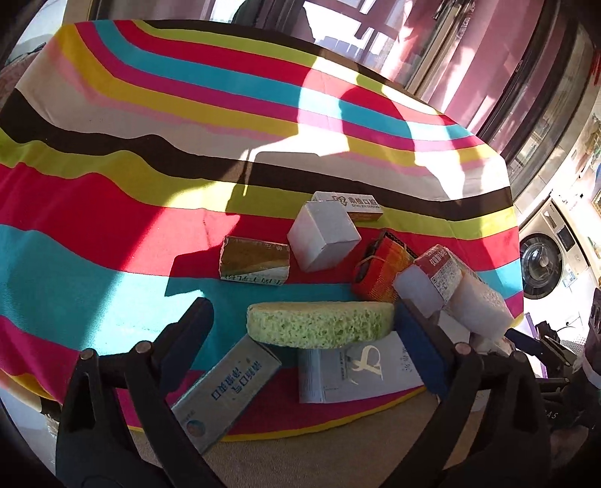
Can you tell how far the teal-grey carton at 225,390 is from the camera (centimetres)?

~8cm

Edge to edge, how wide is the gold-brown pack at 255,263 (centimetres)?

~3cm

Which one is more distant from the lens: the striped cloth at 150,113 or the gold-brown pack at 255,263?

the striped cloth

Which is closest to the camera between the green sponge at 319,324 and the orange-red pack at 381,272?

the green sponge

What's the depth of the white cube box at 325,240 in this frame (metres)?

~0.15m

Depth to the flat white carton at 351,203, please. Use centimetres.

~24cm

